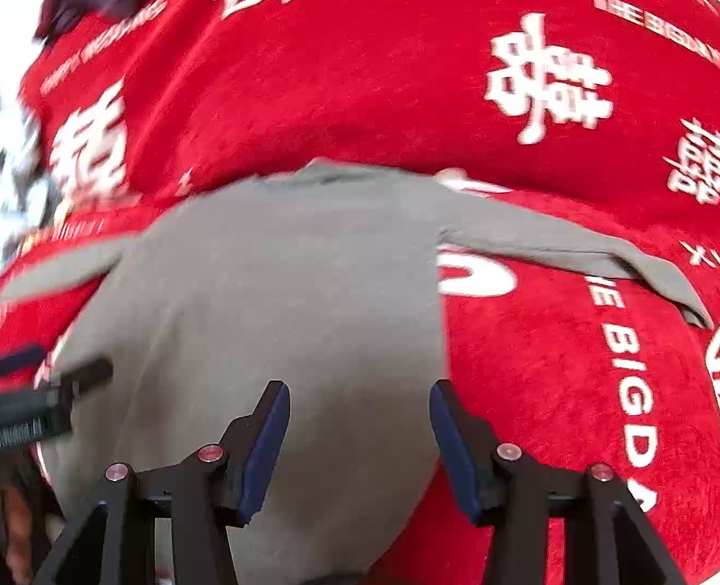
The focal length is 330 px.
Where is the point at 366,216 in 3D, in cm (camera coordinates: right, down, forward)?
(0.7, -8.0, 34.5)

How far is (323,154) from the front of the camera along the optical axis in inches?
18.50

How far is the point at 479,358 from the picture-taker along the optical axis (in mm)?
205

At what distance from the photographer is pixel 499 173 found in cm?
44.0

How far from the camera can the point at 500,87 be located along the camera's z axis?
1.165 ft

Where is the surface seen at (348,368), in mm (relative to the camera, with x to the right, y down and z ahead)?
(-7, 49, 212)

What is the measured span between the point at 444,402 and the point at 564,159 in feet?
1.493

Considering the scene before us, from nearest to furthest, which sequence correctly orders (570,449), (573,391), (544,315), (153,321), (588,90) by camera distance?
(570,449)
(573,391)
(544,315)
(153,321)
(588,90)

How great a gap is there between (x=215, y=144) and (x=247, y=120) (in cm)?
7.8

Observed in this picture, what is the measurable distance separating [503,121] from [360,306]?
333 mm

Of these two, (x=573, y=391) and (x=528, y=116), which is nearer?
(x=573, y=391)

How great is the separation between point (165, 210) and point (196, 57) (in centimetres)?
29.1

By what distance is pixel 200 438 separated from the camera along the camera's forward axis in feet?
0.608

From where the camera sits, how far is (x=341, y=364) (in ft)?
0.704

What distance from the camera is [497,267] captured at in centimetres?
27.3

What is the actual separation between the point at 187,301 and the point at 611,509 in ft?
1.043

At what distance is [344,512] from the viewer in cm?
15.2

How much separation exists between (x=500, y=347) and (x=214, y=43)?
23.68 inches

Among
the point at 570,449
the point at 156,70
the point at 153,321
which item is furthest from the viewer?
the point at 156,70

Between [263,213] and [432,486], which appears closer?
[432,486]

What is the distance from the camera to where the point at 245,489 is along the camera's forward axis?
6.6 cm

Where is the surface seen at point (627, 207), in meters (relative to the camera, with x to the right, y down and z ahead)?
(0.426, -0.139, 0.395)
